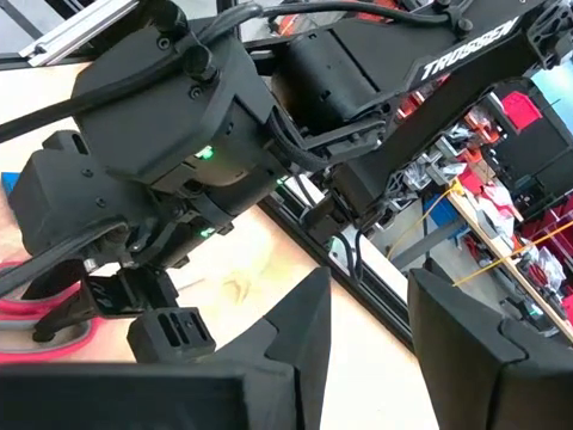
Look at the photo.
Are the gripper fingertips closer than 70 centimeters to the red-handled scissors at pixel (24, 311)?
Yes.
